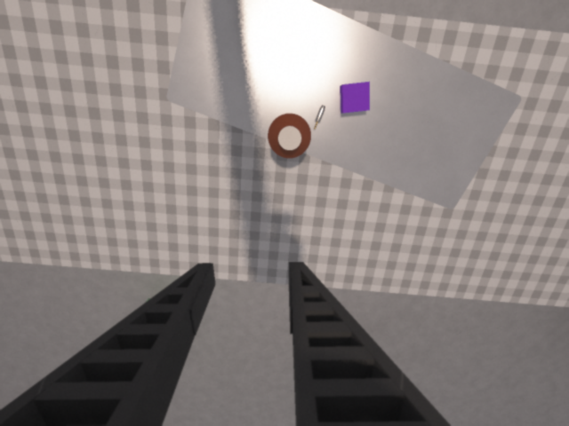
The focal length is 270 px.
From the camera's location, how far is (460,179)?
1.658 ft

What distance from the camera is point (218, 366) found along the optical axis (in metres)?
1.828

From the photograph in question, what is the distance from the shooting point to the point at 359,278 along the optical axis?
0.580m

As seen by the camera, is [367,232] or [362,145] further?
[367,232]

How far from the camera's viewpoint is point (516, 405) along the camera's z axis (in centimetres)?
193.3

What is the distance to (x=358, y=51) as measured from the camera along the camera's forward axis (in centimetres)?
43.5

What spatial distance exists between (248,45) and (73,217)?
1.556 feet

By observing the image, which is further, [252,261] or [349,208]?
[252,261]

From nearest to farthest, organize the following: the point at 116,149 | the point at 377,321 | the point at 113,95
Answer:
the point at 113,95, the point at 116,149, the point at 377,321

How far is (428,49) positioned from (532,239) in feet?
1.427

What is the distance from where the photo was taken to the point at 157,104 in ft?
1.524

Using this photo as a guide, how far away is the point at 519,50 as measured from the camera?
0.433 meters

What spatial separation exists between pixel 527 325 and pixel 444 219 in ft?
5.985

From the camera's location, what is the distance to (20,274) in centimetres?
159.1

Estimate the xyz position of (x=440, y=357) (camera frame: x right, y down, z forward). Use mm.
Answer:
(1044, 967, 1785)

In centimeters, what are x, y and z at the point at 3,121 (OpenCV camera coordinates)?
(-50.2, -16.4, 47.6)

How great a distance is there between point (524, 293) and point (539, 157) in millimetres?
304

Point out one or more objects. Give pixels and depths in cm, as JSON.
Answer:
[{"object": "bottle", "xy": [289, 135], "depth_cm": 34.7}, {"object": "plug", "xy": [319, 114], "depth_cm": 45.9}, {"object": "block", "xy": [355, 97], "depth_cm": 43.6}]
